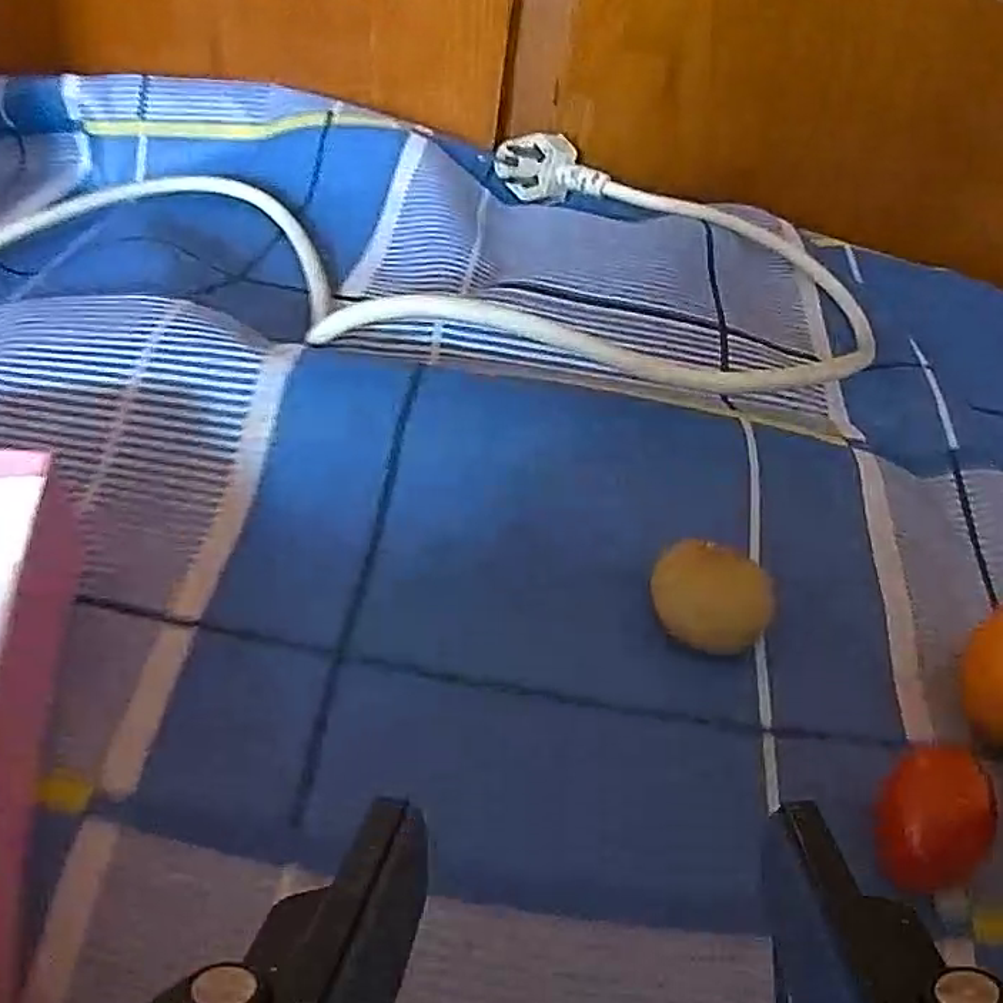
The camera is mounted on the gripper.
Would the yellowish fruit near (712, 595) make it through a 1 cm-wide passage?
no
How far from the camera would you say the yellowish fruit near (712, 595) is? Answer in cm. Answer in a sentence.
I'd estimate 19.8 cm.
